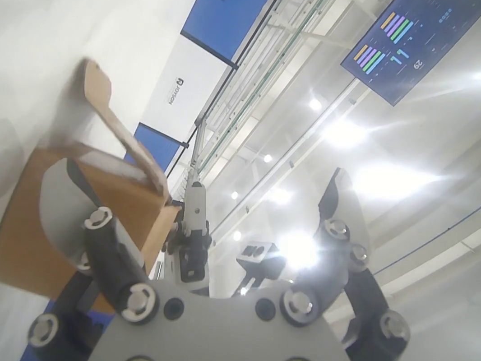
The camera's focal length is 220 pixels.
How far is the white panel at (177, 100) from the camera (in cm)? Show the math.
True size: about 138.7 cm
Edge pixels: (161, 132), (204, 50)
Size in pixels = sqrt((204 - 161)^2 + (132 - 50)^2) = 93 px
Depth = focal length * true size / size in pixels = 220 * 138.7 / 93 = 328.1 cm
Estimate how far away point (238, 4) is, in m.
2.60
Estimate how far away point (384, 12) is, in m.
2.40
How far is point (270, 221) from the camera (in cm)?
541.8
